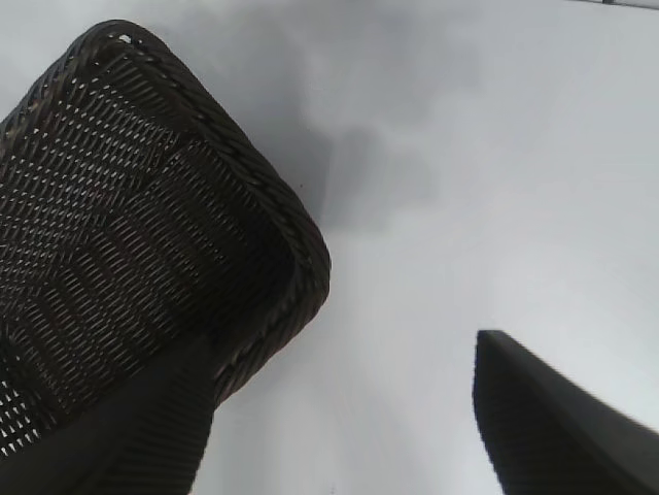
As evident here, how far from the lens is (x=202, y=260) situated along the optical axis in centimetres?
34.0

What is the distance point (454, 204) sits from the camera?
1.007 feet

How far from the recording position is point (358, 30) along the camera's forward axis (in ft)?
1.088

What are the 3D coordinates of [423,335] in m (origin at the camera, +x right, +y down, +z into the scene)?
(0.051, 0.056, 0.304)

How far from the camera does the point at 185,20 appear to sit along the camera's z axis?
1.196 feet

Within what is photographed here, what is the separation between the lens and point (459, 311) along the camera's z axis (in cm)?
30.1

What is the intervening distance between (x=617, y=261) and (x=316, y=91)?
199mm

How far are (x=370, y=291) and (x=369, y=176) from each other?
0.069 m

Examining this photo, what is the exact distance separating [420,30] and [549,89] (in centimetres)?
8.3

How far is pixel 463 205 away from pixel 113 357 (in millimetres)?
243

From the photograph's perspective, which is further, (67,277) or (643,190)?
(67,277)

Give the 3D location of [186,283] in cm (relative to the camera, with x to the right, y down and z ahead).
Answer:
(-9.5, 2.9, 34.1)

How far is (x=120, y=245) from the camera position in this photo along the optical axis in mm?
355

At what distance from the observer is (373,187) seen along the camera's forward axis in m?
0.320

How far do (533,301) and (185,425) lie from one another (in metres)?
0.233

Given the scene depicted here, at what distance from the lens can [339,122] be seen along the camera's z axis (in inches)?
12.96

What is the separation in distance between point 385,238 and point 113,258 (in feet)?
0.598

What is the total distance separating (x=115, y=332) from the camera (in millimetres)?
350

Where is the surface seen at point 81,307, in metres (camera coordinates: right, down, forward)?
(-0.166, 0.046, 0.352)
